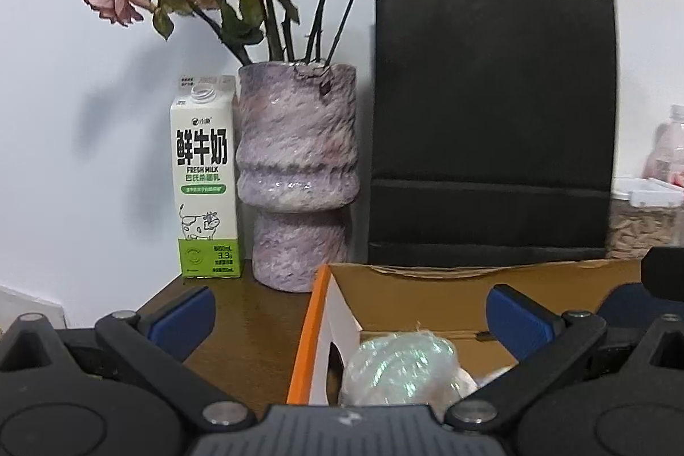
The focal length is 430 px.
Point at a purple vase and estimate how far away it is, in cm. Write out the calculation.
Location: (299, 148)
Edge pixels: (296, 63), (300, 292)
Apparent size = sqrt((300 - 296)**2 + (292 - 63)**2) = 229 px
Actual size ~ 23.9 cm
Depth = focal length * actual size / apparent size = 430 * 23.9 / 229 = 44.9 cm
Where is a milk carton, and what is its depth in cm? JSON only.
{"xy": [204, 106], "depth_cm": 44.8}
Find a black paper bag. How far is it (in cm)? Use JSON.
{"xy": [496, 91], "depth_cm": 40.0}
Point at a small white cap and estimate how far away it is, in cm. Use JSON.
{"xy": [679, 111], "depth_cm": 43.4}
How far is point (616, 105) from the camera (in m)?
0.369
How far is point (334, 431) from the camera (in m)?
0.055
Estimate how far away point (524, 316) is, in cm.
11.2
